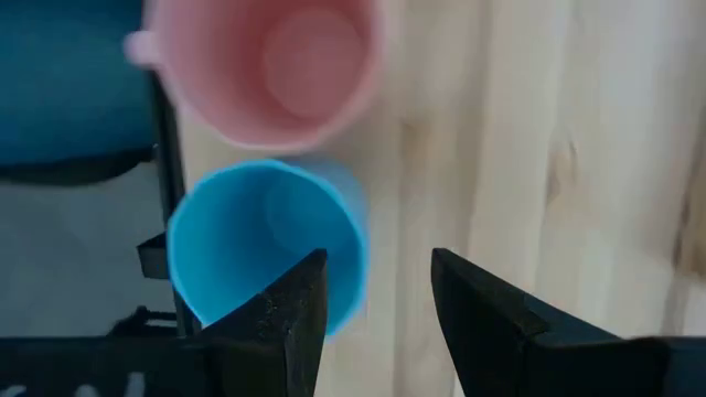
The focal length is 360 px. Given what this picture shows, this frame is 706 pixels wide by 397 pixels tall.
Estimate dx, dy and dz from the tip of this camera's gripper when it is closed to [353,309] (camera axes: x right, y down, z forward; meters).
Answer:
(-0.009, 0.026, 0.038)

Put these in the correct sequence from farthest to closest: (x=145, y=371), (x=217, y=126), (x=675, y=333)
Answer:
(x=675, y=333) → (x=217, y=126) → (x=145, y=371)

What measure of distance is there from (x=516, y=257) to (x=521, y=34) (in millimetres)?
135

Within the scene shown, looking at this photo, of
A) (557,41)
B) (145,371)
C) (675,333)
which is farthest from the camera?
(675,333)

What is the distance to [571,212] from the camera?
0.220 m

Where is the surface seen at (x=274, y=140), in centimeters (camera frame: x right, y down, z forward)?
(-2.9, -2.4, 13.5)

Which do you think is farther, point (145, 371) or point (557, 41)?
point (557, 41)

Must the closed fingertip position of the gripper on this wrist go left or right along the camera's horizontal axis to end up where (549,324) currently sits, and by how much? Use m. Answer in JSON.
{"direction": "right", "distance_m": 0.024}

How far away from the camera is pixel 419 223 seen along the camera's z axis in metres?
0.233

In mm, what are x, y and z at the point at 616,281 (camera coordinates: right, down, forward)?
(171, 51, 226)

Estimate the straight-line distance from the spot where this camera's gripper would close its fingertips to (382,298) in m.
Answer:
0.147

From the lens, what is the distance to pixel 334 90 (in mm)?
219

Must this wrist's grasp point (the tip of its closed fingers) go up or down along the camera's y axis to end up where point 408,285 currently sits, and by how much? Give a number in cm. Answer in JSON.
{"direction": "down", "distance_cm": 3.7}

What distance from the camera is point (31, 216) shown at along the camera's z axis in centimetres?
27.0

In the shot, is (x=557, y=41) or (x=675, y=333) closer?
(x=557, y=41)

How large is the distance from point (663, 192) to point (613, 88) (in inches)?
2.77

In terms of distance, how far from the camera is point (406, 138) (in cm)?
22.1

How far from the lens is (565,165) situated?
21.4 centimetres

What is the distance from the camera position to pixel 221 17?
0.152m

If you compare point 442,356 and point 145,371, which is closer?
point 145,371

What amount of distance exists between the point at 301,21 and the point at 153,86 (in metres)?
0.105

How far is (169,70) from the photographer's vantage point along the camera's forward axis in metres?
0.127

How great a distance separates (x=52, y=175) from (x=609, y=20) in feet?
1.242

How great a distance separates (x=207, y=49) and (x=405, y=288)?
0.602 feet

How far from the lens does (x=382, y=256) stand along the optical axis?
0.240 metres

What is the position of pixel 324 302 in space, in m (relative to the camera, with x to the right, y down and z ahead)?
(-0.007, 0.027, 0.095)

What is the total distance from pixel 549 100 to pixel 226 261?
0.202 metres
